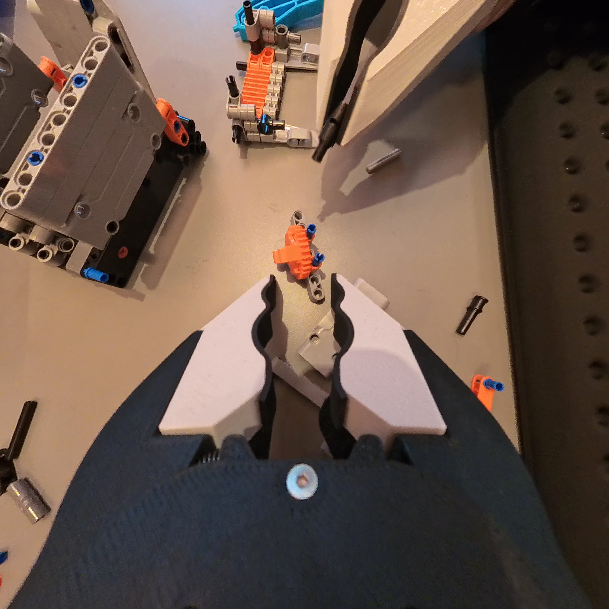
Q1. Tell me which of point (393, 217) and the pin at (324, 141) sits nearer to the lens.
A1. the pin at (324, 141)

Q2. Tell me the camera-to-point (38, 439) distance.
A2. 14.5cm

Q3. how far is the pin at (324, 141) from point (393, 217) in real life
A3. 6.8cm

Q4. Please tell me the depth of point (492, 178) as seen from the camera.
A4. 16.0cm

